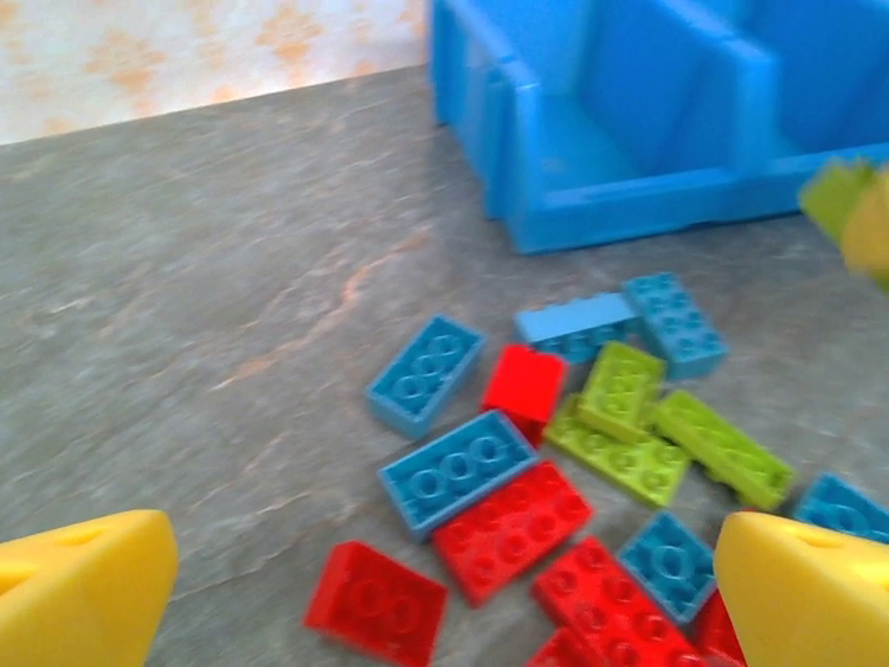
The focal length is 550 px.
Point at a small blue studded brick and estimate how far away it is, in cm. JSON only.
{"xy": [442, 478], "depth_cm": 24.1}
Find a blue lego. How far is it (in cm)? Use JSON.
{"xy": [409, 395], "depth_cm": 27.7}
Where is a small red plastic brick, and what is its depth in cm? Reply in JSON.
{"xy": [381, 607], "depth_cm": 20.5}
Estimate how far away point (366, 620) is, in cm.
20.2
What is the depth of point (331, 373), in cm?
30.2
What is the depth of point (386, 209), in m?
0.398
